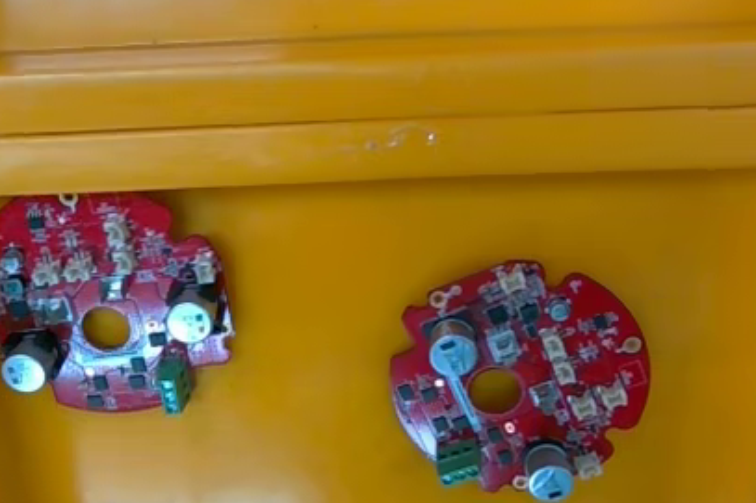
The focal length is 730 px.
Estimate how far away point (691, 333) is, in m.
0.268
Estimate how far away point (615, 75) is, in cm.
17.7
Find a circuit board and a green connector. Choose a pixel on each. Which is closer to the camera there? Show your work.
Circuit board: at (47, 266), depth ~ 24.7 cm
Green connector: at (450, 461), depth ~ 27.4 cm
Compare the depths: 24.7 < 27.4
Closer: circuit board
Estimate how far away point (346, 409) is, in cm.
28.2
